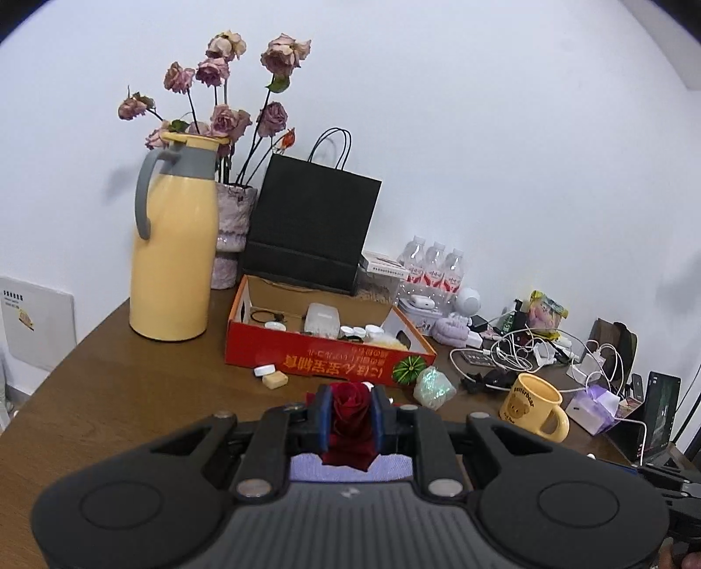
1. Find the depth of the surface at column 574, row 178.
83.1 centimeters
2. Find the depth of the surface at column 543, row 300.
94.6 centimeters
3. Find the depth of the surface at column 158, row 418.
30.8 centimeters
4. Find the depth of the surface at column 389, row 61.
64.0 centimeters
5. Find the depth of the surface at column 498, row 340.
89.6 centimeters
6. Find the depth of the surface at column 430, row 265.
85.3 centimeters
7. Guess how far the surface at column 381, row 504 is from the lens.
5.5 centimeters
